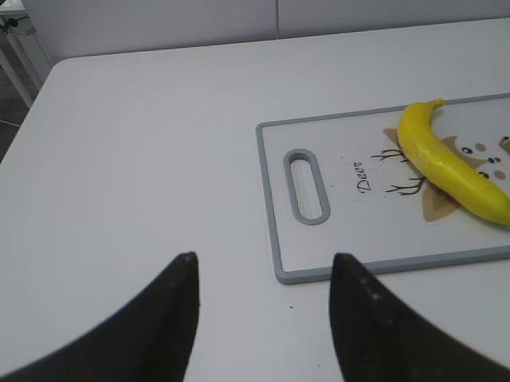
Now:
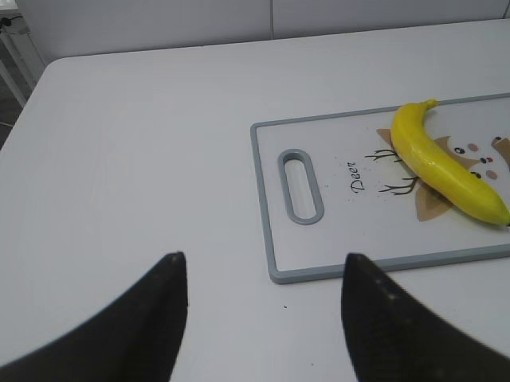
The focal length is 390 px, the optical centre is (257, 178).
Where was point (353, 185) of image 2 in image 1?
[359, 185]
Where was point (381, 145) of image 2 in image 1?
[387, 145]
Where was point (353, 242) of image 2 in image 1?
[359, 242]
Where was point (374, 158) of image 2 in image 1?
[381, 158]
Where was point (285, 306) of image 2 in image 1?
[291, 307]
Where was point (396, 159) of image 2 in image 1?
[403, 159]
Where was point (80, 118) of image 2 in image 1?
[86, 119]
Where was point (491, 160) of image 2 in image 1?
[499, 160]
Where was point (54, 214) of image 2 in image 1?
[61, 214]
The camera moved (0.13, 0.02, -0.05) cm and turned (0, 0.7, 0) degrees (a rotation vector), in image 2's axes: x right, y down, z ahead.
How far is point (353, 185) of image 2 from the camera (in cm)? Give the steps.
Match in image 1: (359, 185)
Lens distortion: small
Without the rotation = (359, 185) rotated by (0, -0.7, 0) degrees = (354, 185)
Shift in x = 354 - 353 = 1 px, too small to triangulate
Depth by eye ≈ 44.3 cm
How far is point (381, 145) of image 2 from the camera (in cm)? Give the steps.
Match in image 1: (387, 145)
Lens distortion: small
Without the rotation = (387, 145) rotated by (0, -0.7, 0) degrees = (382, 145)
Shift in x = 382 - 381 = 1 px, too small to triangulate
Depth by eye ≈ 48.0 cm
